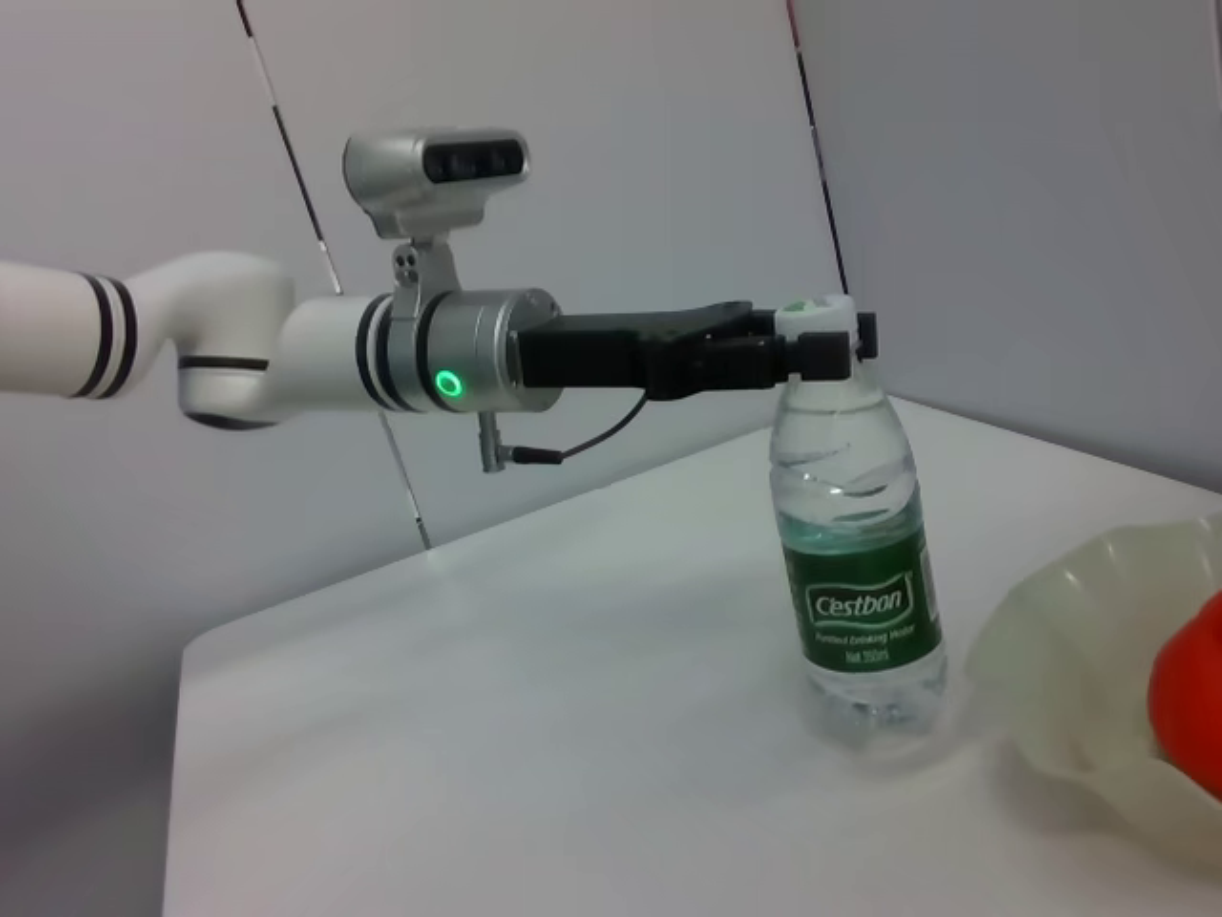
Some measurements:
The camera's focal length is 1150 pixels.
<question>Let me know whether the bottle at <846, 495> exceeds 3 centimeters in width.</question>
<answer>Yes</answer>
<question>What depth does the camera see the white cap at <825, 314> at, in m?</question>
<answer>Approx. 0.432 meters</answer>
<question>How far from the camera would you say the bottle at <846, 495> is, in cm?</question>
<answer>Approx. 44.6 centimeters</answer>
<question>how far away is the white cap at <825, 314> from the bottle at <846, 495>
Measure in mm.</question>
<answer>Approx. 71 millimeters</answer>
